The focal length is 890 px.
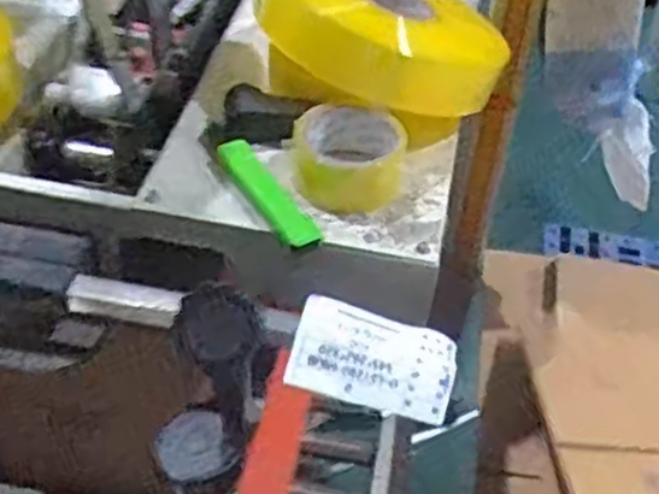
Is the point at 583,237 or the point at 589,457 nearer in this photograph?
the point at 589,457

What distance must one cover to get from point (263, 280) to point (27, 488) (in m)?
0.42

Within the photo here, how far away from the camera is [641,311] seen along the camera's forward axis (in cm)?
106.1

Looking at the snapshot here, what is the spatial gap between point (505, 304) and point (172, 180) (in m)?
0.50

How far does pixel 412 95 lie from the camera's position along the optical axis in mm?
797

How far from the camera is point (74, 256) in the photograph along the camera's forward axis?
757 millimetres

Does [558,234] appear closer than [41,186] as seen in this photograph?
No

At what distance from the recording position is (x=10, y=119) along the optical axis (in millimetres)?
831

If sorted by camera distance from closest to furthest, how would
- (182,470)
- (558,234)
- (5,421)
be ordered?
(182,470), (5,421), (558,234)

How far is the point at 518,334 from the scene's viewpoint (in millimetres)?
996

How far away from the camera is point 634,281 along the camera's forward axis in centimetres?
110.3

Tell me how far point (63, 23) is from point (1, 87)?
120mm

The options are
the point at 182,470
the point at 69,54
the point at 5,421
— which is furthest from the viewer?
the point at 5,421

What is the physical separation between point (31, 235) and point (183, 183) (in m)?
0.14

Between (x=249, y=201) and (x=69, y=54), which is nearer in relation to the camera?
(x=249, y=201)

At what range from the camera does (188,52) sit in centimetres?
90.4

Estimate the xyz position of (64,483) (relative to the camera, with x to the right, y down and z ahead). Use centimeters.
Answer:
(-32.3, 28.9, 110.1)

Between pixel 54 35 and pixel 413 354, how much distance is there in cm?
48.2

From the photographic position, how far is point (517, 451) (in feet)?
3.04

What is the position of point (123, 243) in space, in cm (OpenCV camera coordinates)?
(-17.6, -0.3, 77.1)

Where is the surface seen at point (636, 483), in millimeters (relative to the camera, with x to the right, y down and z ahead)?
(267, 205, 769)

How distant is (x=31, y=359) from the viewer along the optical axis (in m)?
0.75

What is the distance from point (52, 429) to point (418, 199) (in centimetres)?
59.1
